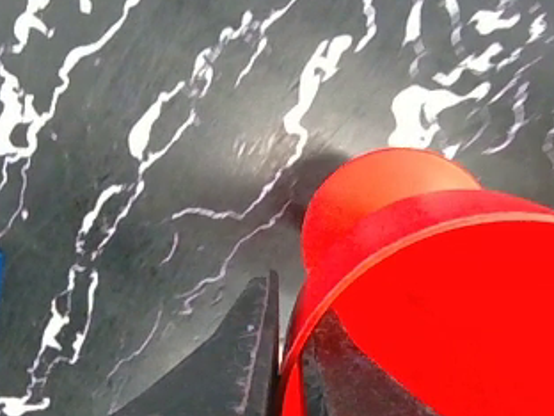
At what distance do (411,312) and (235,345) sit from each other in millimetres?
85

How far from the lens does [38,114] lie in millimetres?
316

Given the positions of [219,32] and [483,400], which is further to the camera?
[219,32]

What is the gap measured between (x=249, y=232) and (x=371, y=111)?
0.273ft

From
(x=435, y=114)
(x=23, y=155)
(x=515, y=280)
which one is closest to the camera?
(x=515, y=280)

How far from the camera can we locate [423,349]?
0.584 ft

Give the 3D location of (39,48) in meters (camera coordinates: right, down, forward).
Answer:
(-0.106, -0.072, 0.315)

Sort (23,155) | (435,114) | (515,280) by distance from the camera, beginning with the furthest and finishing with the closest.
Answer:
(435,114), (23,155), (515,280)

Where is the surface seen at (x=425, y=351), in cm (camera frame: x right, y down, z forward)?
(3.8, 3.7, 17.8)

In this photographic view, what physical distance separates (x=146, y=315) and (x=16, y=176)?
0.086 metres

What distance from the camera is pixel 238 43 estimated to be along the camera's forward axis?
0.326 meters

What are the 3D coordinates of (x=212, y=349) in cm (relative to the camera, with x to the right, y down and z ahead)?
(-0.9, 2.0, 10.2)

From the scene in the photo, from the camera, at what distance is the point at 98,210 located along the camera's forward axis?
0.322 meters

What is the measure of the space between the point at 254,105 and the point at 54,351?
147mm

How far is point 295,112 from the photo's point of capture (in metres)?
0.332

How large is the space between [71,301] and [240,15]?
0.154m

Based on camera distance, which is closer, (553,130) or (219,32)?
(219,32)

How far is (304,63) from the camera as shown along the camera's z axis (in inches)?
13.03

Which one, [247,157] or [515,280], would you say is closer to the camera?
[515,280]

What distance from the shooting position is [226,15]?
325 mm

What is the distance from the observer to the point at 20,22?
1.026 ft

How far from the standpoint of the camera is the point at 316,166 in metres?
0.335

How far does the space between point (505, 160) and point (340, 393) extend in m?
0.289
